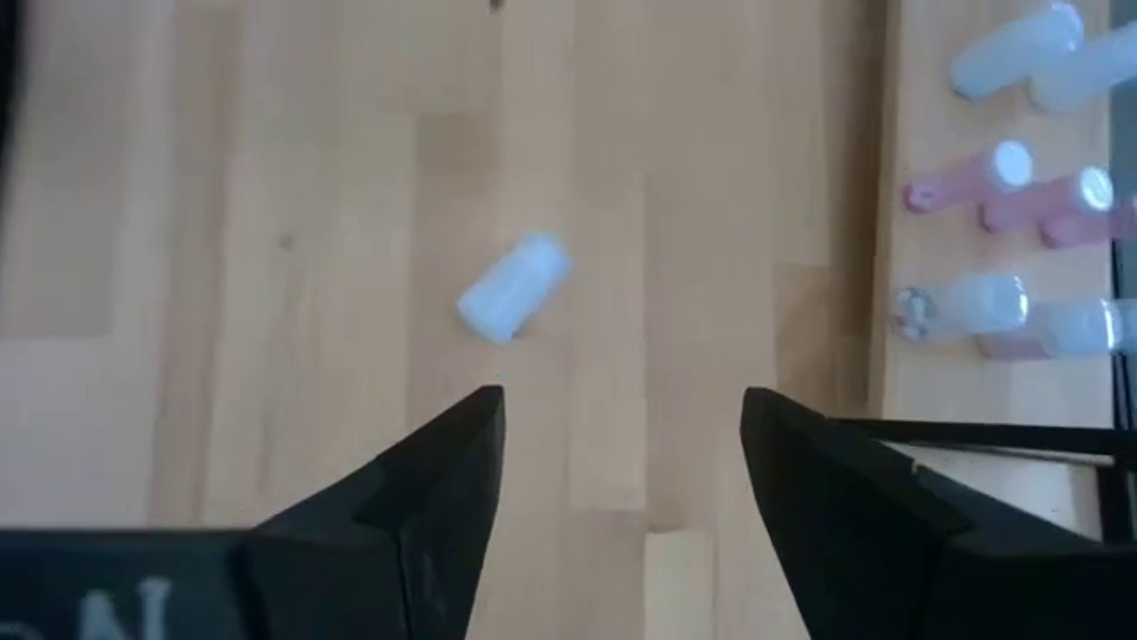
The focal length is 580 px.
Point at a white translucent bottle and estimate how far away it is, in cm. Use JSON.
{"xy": [977, 304], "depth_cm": 30.6}
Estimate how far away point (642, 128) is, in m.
0.37
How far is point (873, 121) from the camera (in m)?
0.43
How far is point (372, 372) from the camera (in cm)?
31.2
